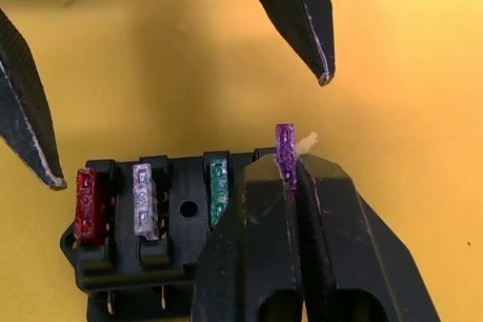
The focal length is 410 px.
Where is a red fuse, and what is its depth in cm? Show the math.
Pixel: (89, 209)
Edges: (89, 244), (91, 170)
Apparent size = sqrt((91 - 89)^2 + (244 - 170)^2) = 74 px
Real size ≈ 2.0 cm
Depth = focal length * real size / apparent size = 410 * 2.0 / 74 = 11.1 cm
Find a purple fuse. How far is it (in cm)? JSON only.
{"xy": [286, 156], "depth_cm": 9.8}
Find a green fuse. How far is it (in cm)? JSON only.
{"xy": [219, 164], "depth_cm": 12.7}
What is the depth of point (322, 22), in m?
0.12
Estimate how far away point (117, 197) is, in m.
0.12
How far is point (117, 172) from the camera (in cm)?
12.6
